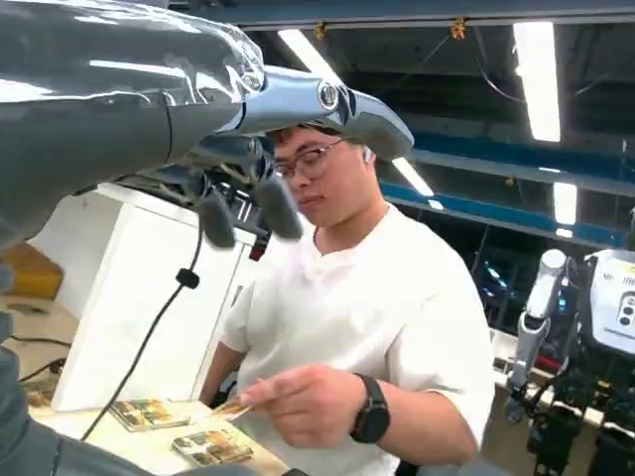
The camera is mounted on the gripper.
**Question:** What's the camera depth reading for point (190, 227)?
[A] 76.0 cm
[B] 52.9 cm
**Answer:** [B]

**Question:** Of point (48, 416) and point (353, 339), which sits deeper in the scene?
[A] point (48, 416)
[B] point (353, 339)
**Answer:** [B]

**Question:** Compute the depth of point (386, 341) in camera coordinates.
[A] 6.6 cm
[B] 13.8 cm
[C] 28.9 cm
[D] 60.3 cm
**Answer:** [D]

